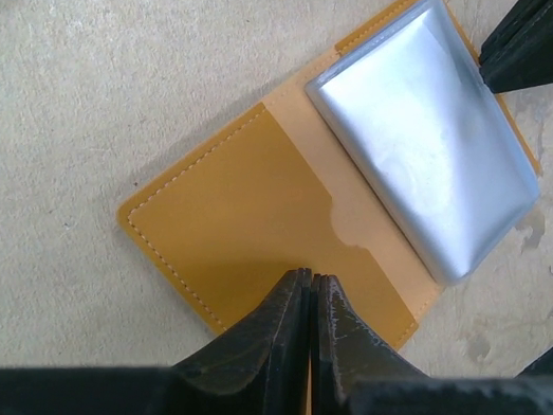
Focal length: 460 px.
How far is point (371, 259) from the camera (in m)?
0.17
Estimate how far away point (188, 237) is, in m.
0.14
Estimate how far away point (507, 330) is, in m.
0.21
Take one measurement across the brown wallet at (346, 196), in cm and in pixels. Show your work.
Actual size: about 10.3 cm
Opposite edges: (269, 93), (428, 307)
Size in pixels = sqrt((428 - 269)^2 + (307 - 93)^2) = 267 px
